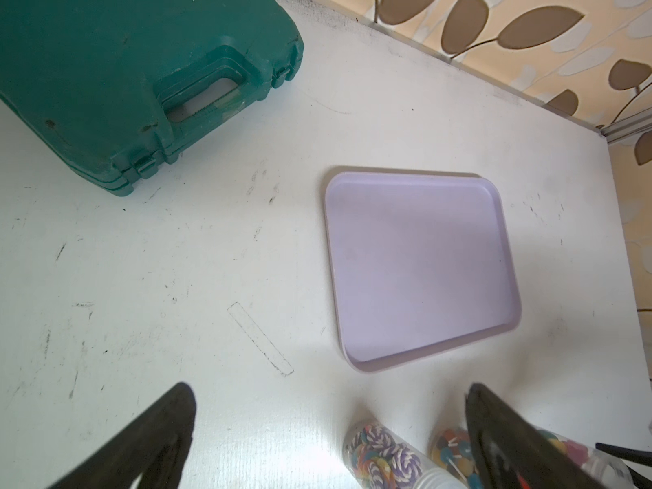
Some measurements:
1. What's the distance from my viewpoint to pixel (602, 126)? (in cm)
The camera is 65.7 cm from pixel (602, 126).
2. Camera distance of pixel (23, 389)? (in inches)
Approximately 8.3 in.
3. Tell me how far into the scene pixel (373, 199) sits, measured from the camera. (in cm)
Around 35.2 cm.
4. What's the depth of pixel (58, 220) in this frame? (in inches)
The camera is 9.2 in from pixel (58, 220).
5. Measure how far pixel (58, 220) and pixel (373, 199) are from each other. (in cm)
It's about 31.1 cm.
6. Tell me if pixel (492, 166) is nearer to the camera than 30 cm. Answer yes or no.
No.
